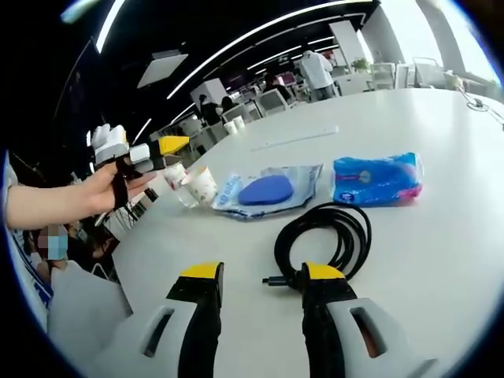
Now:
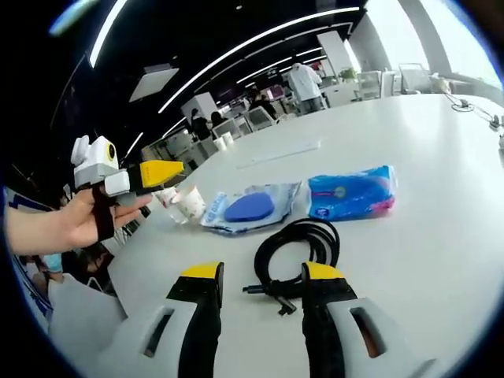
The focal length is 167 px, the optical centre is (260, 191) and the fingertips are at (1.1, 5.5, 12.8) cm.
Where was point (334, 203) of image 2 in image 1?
[359, 188]
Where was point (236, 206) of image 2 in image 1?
[251, 189]
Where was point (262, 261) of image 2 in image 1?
[282, 250]
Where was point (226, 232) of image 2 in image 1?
[240, 216]
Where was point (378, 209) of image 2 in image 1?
[405, 196]
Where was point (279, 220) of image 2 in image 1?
[300, 204]
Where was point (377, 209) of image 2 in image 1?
[404, 197]
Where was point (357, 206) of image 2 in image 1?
[383, 193]
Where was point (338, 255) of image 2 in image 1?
[370, 243]
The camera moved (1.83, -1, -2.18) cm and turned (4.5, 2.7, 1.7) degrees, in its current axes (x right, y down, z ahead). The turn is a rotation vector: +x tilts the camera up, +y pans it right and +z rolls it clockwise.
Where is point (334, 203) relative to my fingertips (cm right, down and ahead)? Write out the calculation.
In image 1: (359, 188)
Lens distortion: too large to triangulate
Estimated depth: about 23.4 cm
Right of the camera: about 11.2 cm
Down from the camera: about 1.8 cm
Offset = (right, down, depth) - fingertips = (11.2, 1.8, 23.4) - (1.1, 5.5, 12.8) = (10.1, -3.7, 10.6) cm
Is that point where the fingertips would close? no
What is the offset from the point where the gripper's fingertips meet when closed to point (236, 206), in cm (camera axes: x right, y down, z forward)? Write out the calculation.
In image 1: (251, 189)
Lens distortion: small
Corrected for the turn = (251, 189) rotated by (-4.5, -2.7, -1.7) degrees = (243, 203)
Shift in x = 243 - 236 = 7 px, too small to triangulate
Estimated depth: about 34.5 cm
Right of the camera = (x - centre x) * depth / focal length = (236 - 260) * 34.5 / 167 = -5.0 cm
Down from the camera = (y - centre y) * depth / focal length = (206 - 191) * 34.5 / 167 = 3.1 cm
Offset = (right, down, depth) - fingertips = (-5.0, 3.1, 34.5) - (1.1, 5.5, 12.8) = (-6.1, -2.4, 21.7) cm
Is that point where the fingertips would close? no
